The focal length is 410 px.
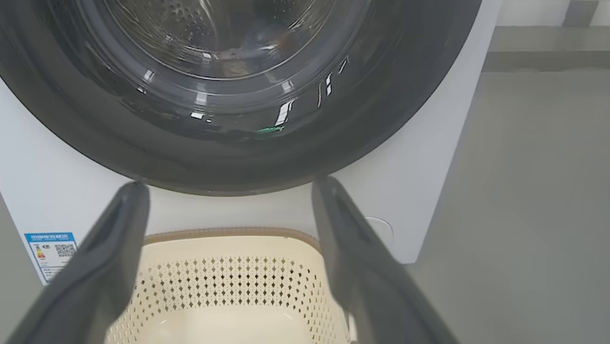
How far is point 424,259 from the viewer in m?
0.703

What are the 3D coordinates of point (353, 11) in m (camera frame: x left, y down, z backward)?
(-0.050, -0.162, -0.409)

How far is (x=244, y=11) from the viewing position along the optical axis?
0.418m

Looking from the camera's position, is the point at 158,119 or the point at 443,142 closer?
the point at 158,119

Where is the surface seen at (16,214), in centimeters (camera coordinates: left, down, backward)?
(37.1, 6.0, -49.0)

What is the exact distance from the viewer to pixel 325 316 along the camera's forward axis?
531 mm

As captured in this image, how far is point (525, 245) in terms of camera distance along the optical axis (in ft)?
2.466

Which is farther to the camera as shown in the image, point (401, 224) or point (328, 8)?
point (401, 224)

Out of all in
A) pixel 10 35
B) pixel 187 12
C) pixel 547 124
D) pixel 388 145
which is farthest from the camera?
pixel 547 124

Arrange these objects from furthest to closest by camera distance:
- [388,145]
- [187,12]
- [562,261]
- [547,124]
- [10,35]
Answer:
[547,124]
[562,261]
[388,145]
[187,12]
[10,35]

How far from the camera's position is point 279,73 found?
45.3 centimetres

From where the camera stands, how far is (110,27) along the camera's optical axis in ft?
1.272

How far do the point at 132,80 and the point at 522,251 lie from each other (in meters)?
0.663

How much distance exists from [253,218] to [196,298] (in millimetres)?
143

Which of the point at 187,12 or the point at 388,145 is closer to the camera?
the point at 187,12

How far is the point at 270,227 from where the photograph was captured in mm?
552

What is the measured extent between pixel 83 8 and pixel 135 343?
420 millimetres

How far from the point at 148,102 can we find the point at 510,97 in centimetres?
107.1

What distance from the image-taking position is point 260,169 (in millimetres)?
456

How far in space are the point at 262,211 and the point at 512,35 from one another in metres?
1.171

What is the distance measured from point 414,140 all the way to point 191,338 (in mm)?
390

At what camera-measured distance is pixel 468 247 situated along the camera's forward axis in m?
0.736

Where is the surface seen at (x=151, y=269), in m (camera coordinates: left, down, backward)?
(0.202, 0.130, -0.537)
